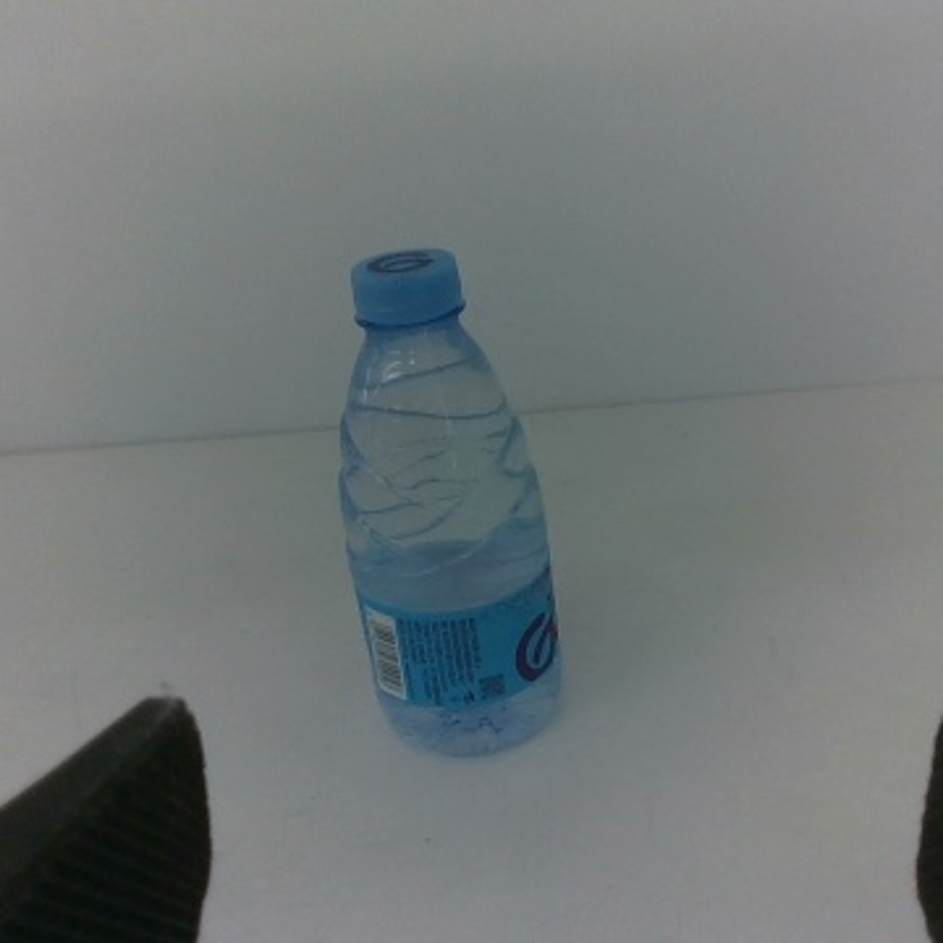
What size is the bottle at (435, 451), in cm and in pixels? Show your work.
Real size ≈ 15.9 cm
Edge pixels: (410, 253), (473, 752)
Size in pixels = sqrt((473 - 410)^2 + (752 - 253)^2) = 503 px
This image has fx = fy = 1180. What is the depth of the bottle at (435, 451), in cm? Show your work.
Distance from the camera = focal length * real size / size in pixels = 1180 * 15.9 / 503 = 37.3 cm
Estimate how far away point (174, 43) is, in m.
0.571
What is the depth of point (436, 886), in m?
0.343
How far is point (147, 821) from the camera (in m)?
0.101
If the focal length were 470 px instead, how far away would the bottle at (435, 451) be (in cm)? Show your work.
Distance from the camera = focal length * real size / size in pixels = 470 * 15.9 / 503 = 14.9 cm
